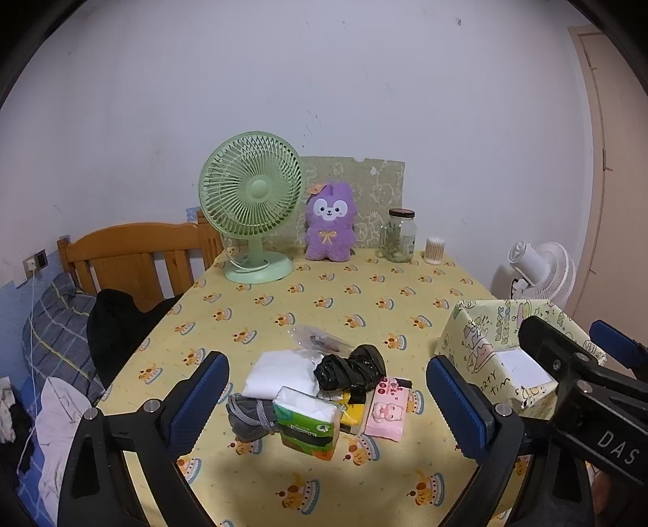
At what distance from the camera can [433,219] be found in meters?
0.739

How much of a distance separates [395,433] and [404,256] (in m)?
0.522

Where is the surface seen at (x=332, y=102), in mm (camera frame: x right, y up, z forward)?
(17, 519, 580)

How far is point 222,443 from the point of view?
8.06 inches

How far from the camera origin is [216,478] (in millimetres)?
166

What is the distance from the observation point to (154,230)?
2.259ft

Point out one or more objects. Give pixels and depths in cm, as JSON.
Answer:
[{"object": "patterned green board", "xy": [377, 186], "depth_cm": 69.7}, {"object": "desk", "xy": [364, 300], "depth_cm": 48.5}]

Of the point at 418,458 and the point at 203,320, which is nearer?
the point at 418,458

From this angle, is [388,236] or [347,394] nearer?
[347,394]

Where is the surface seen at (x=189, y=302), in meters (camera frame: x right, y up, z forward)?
(-0.284, -0.039, 0.462)

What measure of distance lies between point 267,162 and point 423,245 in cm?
56.5

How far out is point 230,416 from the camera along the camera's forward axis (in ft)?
0.686

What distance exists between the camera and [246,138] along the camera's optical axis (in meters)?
0.385

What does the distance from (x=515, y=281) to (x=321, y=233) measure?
0.678 metres

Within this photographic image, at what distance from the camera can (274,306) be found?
46.1cm

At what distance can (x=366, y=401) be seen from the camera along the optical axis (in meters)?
0.265

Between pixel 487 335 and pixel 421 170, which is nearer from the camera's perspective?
pixel 487 335

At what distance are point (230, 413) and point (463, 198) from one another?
2.783 ft
